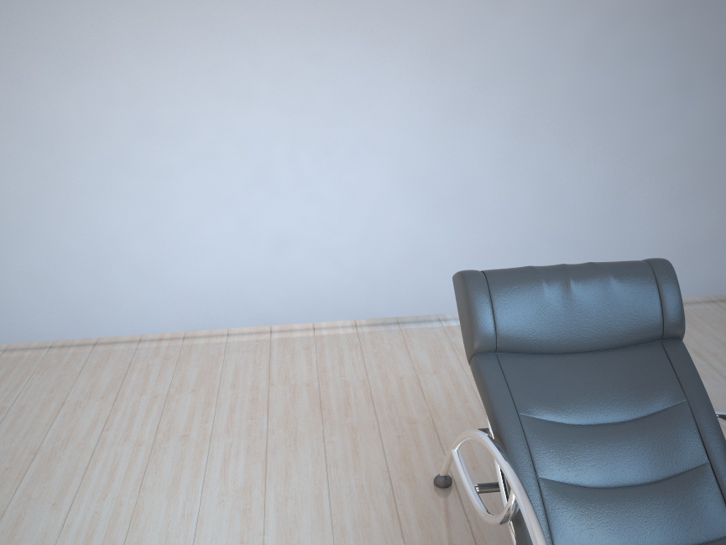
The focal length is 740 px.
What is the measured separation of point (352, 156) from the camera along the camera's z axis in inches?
159

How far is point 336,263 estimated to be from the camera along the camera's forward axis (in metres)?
4.24

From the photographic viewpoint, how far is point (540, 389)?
2339mm

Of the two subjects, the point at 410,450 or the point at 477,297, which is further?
the point at 410,450

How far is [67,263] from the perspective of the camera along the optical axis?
4081mm

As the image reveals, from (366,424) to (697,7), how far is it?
2798 mm

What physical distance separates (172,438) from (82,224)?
1385 millimetres

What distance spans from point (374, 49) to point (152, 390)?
2080 millimetres

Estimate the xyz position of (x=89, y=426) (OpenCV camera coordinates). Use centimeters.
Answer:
(-126, 71, 344)

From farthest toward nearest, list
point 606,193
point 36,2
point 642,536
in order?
point 606,193, point 36,2, point 642,536

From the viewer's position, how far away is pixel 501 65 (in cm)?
394

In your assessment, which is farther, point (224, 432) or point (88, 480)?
point (224, 432)

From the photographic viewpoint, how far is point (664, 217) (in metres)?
4.34

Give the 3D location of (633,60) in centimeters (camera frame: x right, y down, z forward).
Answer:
(146, -114, 401)

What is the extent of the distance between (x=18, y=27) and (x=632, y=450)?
11.0 feet

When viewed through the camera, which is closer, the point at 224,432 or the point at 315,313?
the point at 224,432

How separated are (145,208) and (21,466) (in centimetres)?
147

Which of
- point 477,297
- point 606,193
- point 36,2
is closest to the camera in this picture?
point 477,297

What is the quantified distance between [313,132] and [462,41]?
92 cm

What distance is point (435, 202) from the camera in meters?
4.17

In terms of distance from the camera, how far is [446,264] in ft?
14.1

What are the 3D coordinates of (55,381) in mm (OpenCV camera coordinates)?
(-1589, 564, 3859)

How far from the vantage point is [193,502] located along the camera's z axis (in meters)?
2.90
